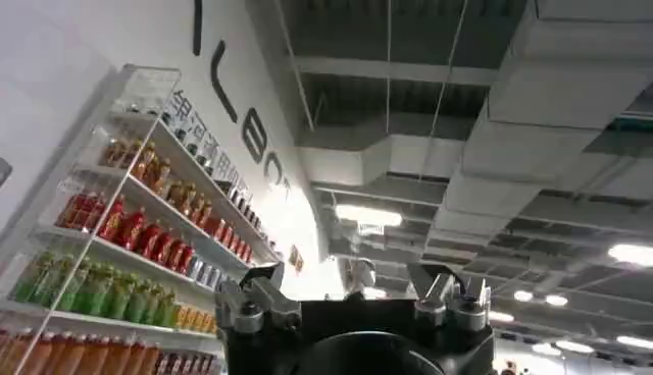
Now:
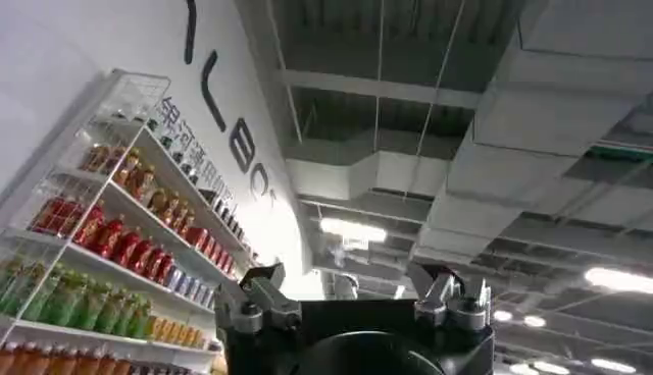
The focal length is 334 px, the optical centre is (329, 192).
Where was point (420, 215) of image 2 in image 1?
[436, 198]
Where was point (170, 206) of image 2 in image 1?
[188, 198]
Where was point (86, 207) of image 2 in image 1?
[107, 201]
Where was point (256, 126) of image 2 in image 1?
[267, 115]
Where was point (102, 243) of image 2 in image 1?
[125, 235]
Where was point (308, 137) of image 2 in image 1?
[319, 123]
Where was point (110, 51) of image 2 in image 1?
[121, 46]
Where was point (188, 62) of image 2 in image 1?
[196, 54]
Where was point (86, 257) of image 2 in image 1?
[111, 250]
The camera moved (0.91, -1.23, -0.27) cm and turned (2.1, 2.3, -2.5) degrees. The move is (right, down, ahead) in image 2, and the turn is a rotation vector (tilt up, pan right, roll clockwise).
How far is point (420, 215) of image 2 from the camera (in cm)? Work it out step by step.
Same point in image 1: (436, 198)
Lens distortion: small
With the camera's turn undone = (436, 198) rotated by (-2.1, -2.3, 2.5) degrees = (421, 214)
Disparity in x = 421 - 420 = 1 px, too small to triangulate
Depth ~ 459.3 cm
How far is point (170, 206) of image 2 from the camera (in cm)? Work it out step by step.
Same point in image 1: (188, 198)
Lens distortion: small
With the camera's turn undone = (188, 198) rotated by (-2.1, -2.3, 2.5) degrees = (171, 204)
Disparity in y = 204 - 206 = -2 px, too small to triangulate
Depth ~ 196.0 cm
